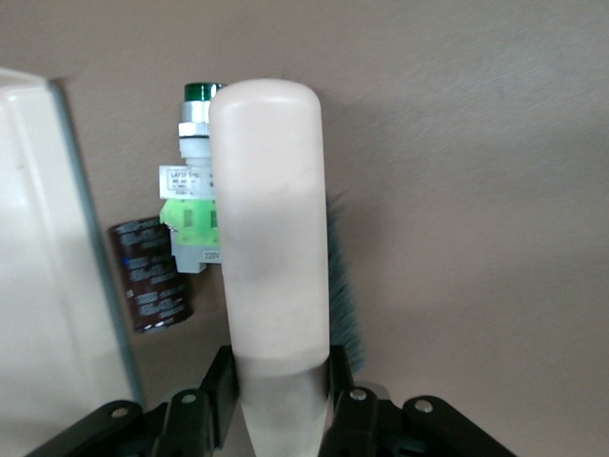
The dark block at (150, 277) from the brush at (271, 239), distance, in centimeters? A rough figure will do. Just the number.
8

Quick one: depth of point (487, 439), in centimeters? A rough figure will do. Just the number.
9

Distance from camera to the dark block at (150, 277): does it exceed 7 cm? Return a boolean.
true

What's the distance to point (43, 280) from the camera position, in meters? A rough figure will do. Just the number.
0.19

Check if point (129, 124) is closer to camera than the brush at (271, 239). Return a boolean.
false

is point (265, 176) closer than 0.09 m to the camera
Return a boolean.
false

